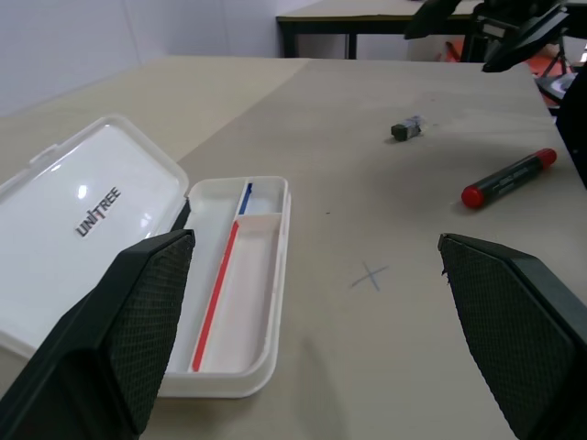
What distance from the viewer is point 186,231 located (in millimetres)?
101

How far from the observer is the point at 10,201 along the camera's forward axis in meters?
0.182

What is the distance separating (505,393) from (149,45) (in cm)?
89.3

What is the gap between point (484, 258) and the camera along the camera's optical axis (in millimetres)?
80

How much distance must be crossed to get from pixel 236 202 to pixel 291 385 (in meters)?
0.180

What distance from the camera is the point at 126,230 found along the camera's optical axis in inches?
9.12

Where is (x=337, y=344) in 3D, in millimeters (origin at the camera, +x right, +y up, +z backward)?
(24, -67, -197)

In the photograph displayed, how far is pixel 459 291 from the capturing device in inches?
3.60

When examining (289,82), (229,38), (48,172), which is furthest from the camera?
(229,38)

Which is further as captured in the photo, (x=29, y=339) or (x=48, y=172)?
(x=48, y=172)

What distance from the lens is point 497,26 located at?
11.84 inches

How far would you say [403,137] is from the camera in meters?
0.410

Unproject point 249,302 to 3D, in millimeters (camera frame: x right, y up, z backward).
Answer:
(-26, -50, -221)

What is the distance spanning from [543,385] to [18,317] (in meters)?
0.197

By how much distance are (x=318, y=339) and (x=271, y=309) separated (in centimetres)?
3.3

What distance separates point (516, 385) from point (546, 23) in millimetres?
317

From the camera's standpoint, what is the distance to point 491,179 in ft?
0.980

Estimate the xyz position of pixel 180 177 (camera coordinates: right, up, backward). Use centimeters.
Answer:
(-9.3, 3.7, -29.5)

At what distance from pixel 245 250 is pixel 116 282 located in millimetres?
196

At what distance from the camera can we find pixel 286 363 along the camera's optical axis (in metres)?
0.187

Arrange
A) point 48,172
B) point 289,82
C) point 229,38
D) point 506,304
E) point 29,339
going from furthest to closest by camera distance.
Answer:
point 229,38 > point 289,82 > point 48,172 > point 29,339 > point 506,304

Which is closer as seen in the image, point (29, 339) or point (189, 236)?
point (189, 236)
